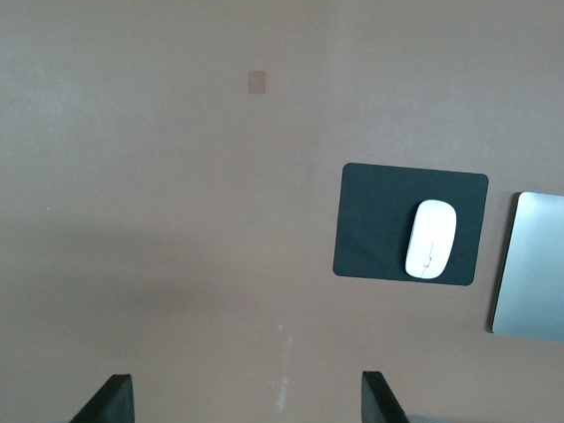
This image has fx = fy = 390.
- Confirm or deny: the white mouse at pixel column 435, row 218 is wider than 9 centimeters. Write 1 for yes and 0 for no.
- 0
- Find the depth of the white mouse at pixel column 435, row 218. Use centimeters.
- 54.2 centimeters
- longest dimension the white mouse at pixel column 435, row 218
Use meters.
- 0.113 meters
